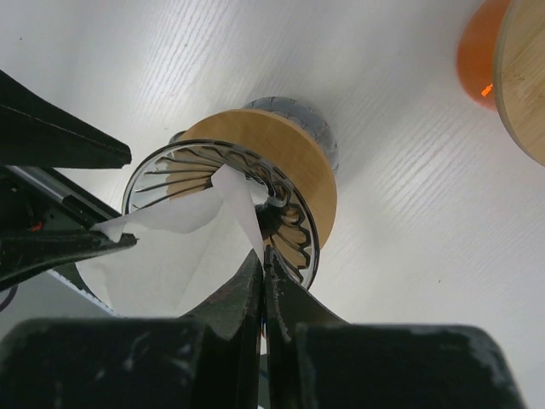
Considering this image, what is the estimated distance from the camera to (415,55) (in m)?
0.258

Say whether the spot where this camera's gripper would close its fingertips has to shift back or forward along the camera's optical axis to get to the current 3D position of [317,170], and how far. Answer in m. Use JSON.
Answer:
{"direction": "forward", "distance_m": 0.056}

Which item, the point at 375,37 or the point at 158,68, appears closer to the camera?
the point at 375,37

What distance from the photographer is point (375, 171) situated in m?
0.302

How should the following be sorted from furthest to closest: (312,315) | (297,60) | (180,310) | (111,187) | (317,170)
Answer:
(111,187) > (297,60) > (317,170) > (180,310) > (312,315)

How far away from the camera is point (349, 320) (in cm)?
37.4

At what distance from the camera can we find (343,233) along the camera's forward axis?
1.094 ft

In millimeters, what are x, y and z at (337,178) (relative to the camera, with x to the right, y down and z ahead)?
(61, -27, 312)

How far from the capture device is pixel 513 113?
0.139m

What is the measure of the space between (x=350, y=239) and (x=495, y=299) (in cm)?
15.2

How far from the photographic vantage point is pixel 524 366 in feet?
1.132

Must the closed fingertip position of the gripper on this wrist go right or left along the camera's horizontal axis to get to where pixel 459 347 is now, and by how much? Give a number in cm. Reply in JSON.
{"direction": "right", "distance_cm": 2.2}

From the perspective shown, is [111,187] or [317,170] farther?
[111,187]

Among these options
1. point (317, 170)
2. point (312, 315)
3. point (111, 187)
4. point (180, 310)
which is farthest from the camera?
point (111, 187)

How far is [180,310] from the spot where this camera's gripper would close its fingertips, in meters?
0.063

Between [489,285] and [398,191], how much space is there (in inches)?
5.18

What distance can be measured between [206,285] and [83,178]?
29.2cm

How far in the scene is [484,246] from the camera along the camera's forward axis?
305 millimetres

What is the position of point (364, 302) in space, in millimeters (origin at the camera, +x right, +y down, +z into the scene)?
(99, 102, 360)

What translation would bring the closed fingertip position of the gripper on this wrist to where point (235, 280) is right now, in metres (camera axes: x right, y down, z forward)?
(-0.007, 0.002, -0.049)

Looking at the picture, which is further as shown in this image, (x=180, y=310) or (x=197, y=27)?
(x=197, y=27)

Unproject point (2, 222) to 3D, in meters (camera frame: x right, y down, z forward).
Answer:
(-0.301, 0.017, 0.368)

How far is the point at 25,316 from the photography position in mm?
511

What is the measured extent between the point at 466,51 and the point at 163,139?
0.275 m

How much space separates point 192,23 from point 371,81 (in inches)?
6.37

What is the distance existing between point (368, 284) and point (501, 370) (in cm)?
33.5

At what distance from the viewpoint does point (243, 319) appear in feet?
0.236
